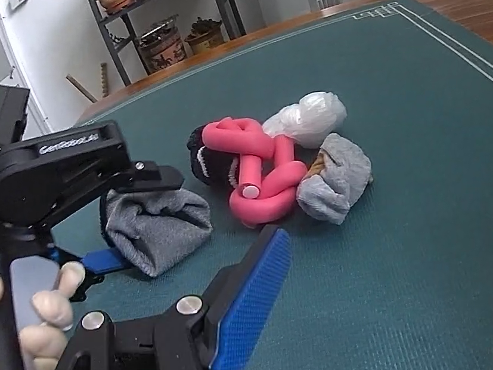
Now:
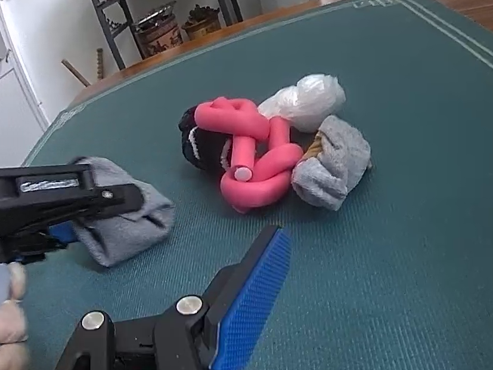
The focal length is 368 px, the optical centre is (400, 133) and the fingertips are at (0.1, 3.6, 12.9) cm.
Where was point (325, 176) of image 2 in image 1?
[328, 193]
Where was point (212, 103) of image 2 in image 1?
[219, 124]
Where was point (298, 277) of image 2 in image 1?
[303, 286]
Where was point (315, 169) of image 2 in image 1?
[318, 186]
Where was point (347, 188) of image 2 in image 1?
[349, 203]
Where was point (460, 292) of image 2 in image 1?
[457, 298]
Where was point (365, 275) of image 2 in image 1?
[367, 284]
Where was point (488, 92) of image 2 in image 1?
[484, 103]
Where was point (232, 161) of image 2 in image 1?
[240, 179]
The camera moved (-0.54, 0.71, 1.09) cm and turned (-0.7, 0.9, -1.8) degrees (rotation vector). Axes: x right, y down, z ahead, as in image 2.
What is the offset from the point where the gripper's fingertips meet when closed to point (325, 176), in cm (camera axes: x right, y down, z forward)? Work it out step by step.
Same point in image 1: (328, 193)
Lens distortion: small
Corrected for the turn = (328, 193) rotated by (0.7, -0.9, 1.8) degrees = (320, 186)
Parallax in y = 186 - 176 = 10 px
Pixels from centre = 186 - 133 = 53 px
Depth = (focal length * move down - pixels from centre * move ahead) / parallax = (368 * 0.71 - 53 * 1.09) / 10 = (261.28 - 57.77) / 10 = 203.51 / 10 = 20.4 cm
Right of the camera = (x - centre x) * depth / focal length = (325 - 400) * 20.4 / 368 = -4.2 cm
Down from the camera = (y - centre y) * depth / focal length = (176 - 133) * 20.4 / 368 = 2.4 cm
Offset = (right, down, depth) - fingertips = (-4.2, 2.4, 20.4) - (0.1, 3.6, 12.9) = (-4.3, -1.2, 7.5) cm
Is that point where the fingertips would close? no
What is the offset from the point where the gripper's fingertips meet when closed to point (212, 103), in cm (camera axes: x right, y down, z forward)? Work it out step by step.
Same point in image 1: (219, 124)
Lens distortion: too large to triangulate
Depth by eye: about 24.2 cm
Right of the camera: about -13.7 cm
Down from the camera: about -2.1 cm
Offset = (right, down, depth) - fingertips = (-13.7, -2.1, 24.2) - (0.1, 3.6, 12.9) = (-13.8, -5.7, 11.3) cm
Is that point where the fingertips would close? no
